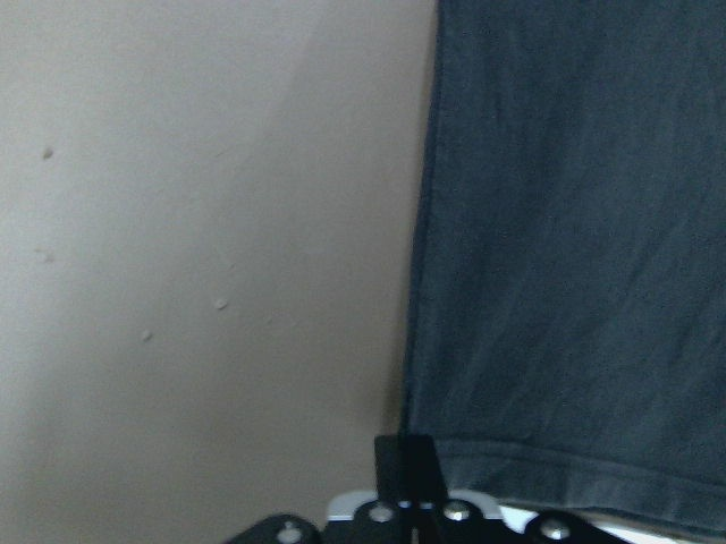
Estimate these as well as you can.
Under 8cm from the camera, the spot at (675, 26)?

No.

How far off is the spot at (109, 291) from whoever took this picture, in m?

0.175m.

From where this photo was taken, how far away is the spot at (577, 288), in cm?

18.4cm.

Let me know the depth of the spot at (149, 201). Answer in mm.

177mm.

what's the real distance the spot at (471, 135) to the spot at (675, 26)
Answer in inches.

3.6in.

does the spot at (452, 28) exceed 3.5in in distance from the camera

Yes.

